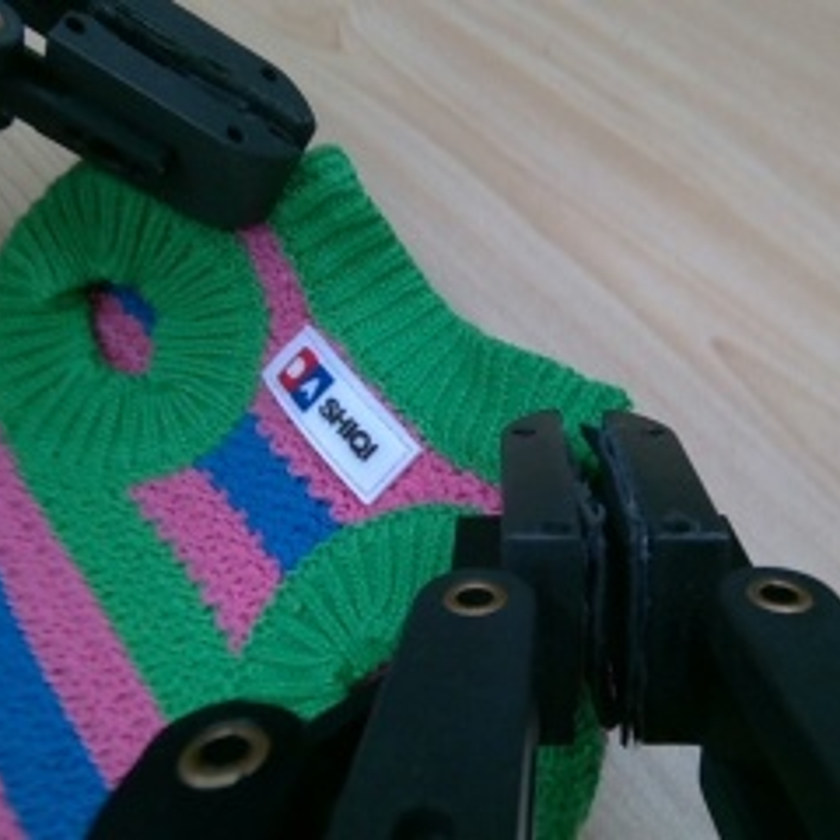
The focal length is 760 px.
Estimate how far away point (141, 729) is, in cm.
11.2
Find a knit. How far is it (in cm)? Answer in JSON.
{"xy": [92, 554], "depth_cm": 13.7}
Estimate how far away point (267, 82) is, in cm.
14.7
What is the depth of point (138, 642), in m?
0.124
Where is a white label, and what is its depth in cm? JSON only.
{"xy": [365, 446], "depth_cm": 14.3}
